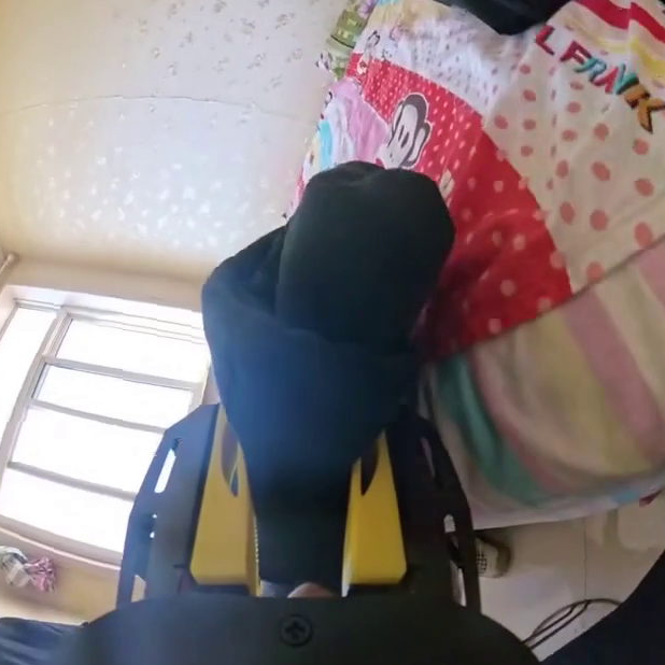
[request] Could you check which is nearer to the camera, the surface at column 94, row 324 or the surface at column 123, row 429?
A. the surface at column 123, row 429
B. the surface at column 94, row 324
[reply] A.
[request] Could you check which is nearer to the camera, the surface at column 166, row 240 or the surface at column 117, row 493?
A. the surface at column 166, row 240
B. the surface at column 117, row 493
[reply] B.
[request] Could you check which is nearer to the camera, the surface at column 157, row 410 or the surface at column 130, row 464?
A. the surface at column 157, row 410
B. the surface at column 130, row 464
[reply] B.
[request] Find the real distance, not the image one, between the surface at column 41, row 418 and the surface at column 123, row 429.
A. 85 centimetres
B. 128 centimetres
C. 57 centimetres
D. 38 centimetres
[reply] A.
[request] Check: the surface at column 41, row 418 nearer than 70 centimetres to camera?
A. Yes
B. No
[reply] B.
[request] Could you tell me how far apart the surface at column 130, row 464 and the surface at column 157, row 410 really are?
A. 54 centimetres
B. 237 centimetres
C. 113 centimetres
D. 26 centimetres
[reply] A.
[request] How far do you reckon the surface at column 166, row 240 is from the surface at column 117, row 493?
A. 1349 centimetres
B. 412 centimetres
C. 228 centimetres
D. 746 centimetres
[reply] C.
